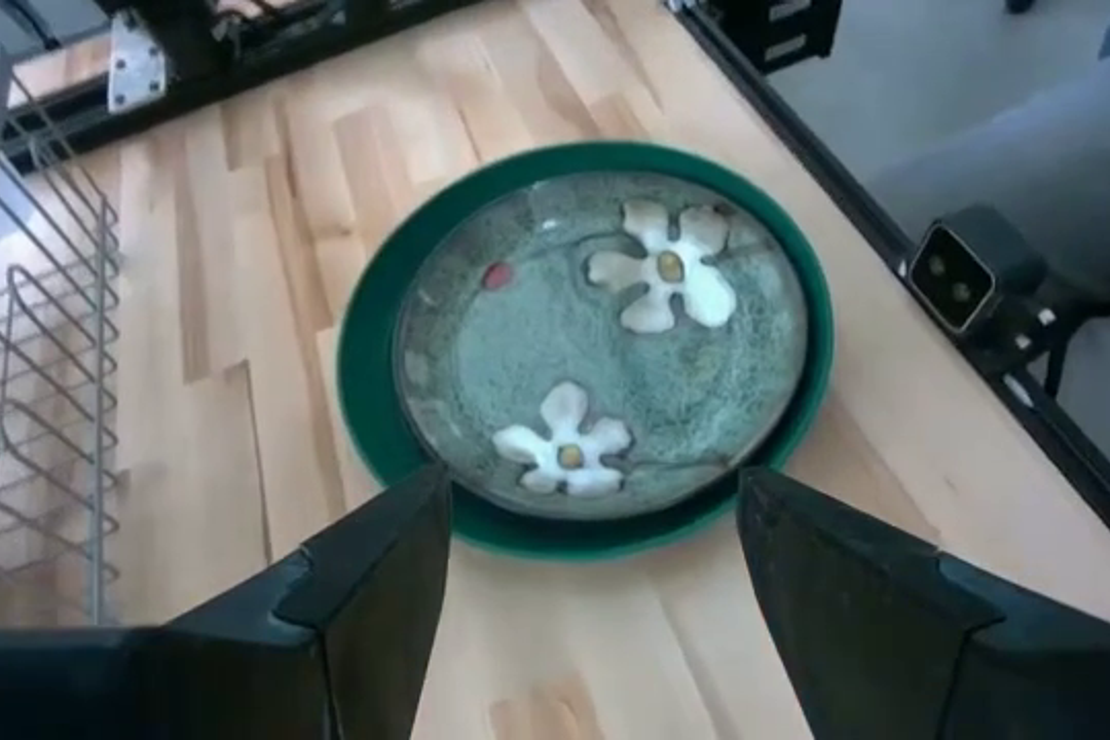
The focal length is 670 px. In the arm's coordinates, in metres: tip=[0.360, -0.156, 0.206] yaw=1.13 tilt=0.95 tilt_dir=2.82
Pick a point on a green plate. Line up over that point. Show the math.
Green plate: at (527, 535)
Going straight down, the gripper lands at: (642, 694)
Offset right in the image ≈ -0.044 m
Offset up in the image ≈ 0.061 m
Image right, in the arm's axes = (cos(yaw), sin(yaw)) = (cos(1.13), sin(1.13)) = (0.427, 0.904)
Image up, in the arm's axes = (-sin(yaw), cos(yaw)) = (-0.904, 0.427)
Move = offset right · image right + offset up · image up = -0.044 · (0.427, 0.904) + 0.061 · (-0.904, 0.427) = (-0.074, -0.014) m
Target = tip + move = (0.360, -0.156) + (-0.074, -0.014) = (0.286, -0.170) m
Distance to move = √((-0.074)² + (-0.014)²) = 0.075 m
Lined up already (within 0.02 m)? 0.075 ≥ 0.02, so no
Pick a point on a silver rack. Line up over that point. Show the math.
Silver rack: at (29, 432)
Going straight down, the gripper lands at: (642, 694)
Offset right in the image ≈ -0.366 m
Offset up in the image ≈ 0.155 m
Image right, in the arm's axes = (cos(yaw), sin(yaw)) = (cos(1.13), sin(1.13)) = (0.427, 0.904)
Image up, in the arm's axes = (-sin(yaw), cos(yaw)) = (-0.904, 0.427)
Move = offset right · image right + offset up · image up = -0.366 · (0.427, 0.904) + 0.155 · (-0.904, 0.427) = (-0.296, -0.265) m
Target = tip + move = (0.360, -0.156) + (-0.296, -0.265) = (0.064, -0.421) m
Distance to move = √((-0.296)² + (-0.265)²) = 0.397 m
Lined up already (within 0.02 m)? 0.397 ≥ 0.02, so no
